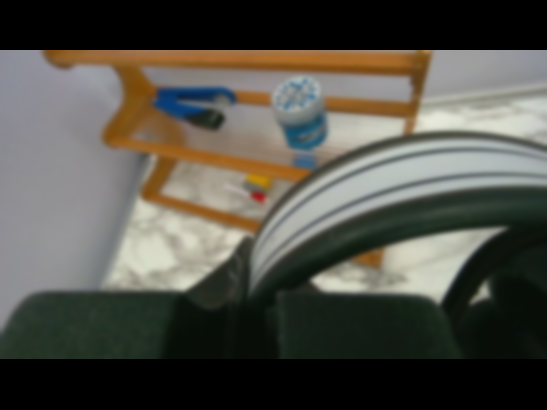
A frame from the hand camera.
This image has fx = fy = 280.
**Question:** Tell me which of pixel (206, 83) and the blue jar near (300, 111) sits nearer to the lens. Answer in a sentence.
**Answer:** The blue jar near (300, 111) is nearer the lens.

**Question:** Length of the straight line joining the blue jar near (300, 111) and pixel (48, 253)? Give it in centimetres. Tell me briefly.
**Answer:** Around 50.8 centimetres.

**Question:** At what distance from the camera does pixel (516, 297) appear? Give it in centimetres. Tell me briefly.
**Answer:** Looks like 11.8 centimetres.

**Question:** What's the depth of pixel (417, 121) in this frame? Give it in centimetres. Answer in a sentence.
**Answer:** The depth is 53.2 centimetres.

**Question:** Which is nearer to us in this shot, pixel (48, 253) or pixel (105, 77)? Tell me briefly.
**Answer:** Pixel (48, 253).

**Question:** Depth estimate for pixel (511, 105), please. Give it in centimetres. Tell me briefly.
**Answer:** 49.5 centimetres, roughly.

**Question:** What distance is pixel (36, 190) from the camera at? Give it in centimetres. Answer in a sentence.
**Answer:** Its depth is about 48.1 centimetres.

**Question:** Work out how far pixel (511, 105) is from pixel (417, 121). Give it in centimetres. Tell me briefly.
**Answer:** About 15.6 centimetres apart.

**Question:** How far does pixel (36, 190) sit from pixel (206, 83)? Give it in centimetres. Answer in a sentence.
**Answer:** They're about 35.1 centimetres apart.

